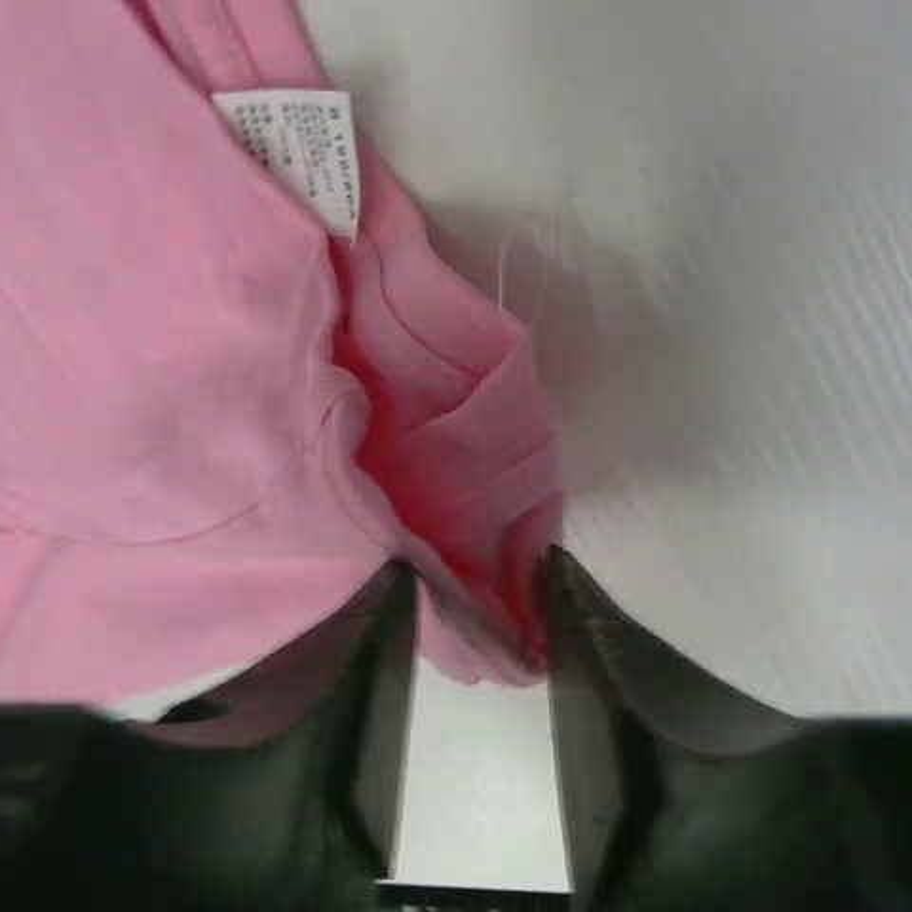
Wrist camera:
[request] Turning the photo upside down by spinning it 180 degrees, on which side would the pink cloth at <183, 409> appear, left or right?
[reply] right
[request] If this photo were cropped to just its left half, would most of the pink cloth at <183, 409> survive the crop?
[reply] yes
